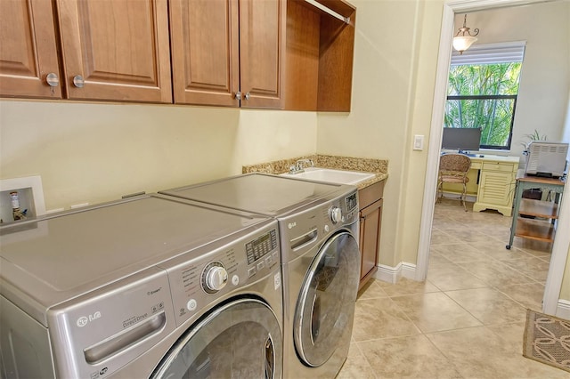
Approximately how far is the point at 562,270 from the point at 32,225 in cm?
298

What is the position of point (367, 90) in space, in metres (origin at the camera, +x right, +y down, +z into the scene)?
(0.65, -0.78, 2.64)

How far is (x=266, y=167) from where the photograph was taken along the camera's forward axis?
7.66 ft

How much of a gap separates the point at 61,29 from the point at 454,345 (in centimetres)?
242

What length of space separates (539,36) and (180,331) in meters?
5.86

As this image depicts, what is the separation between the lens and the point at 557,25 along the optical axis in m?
4.44

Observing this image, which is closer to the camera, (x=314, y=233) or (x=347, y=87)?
(x=314, y=233)

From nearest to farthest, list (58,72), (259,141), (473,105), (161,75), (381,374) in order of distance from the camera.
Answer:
(58,72)
(161,75)
(381,374)
(259,141)
(473,105)

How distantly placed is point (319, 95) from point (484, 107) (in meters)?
3.80

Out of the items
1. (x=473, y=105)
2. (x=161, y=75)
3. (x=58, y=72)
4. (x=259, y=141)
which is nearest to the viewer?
(x=58, y=72)

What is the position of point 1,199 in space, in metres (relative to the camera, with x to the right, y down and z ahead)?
(-0.97, 0.04, 1.15)

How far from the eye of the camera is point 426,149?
2600mm

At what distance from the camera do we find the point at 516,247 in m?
3.56

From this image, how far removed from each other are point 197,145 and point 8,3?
3.43 feet

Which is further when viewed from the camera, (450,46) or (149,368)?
(450,46)

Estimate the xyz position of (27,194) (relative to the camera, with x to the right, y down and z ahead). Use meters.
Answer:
(-0.92, 0.02, 1.20)

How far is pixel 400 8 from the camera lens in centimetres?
240

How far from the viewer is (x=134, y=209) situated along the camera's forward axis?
1.23 metres

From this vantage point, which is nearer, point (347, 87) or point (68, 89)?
point (68, 89)

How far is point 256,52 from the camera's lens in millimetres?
1602

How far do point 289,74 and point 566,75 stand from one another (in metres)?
4.21

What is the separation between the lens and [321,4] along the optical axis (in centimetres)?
234

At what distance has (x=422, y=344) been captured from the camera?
2.04 metres
